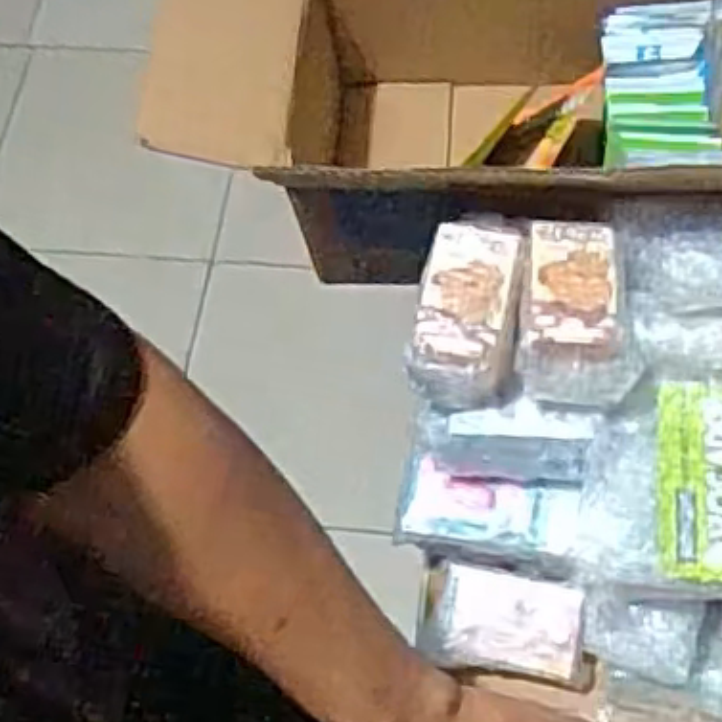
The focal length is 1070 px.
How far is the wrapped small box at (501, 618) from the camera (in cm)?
64.2
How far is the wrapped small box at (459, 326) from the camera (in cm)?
59.7
